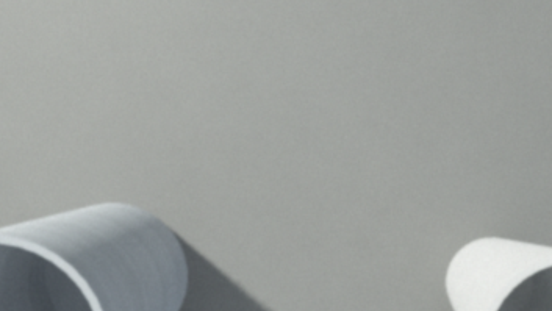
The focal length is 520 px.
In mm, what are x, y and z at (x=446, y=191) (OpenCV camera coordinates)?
(98, 21, 289)

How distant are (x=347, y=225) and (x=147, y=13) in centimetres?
16.4

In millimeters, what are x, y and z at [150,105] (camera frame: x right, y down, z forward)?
(-70, -27, 304)

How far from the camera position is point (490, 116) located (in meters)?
0.286

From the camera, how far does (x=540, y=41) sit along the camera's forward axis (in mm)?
283

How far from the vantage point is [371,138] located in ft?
0.959

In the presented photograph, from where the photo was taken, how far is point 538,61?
11.15 inches

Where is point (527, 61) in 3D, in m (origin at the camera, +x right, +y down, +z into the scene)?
(0.142, -0.053, 0.284)

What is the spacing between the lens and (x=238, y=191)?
300mm

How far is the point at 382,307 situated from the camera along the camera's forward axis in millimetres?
293

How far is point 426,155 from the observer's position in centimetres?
29.0

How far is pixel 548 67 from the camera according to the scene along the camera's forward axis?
0.283 metres

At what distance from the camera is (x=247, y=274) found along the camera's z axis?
300 millimetres
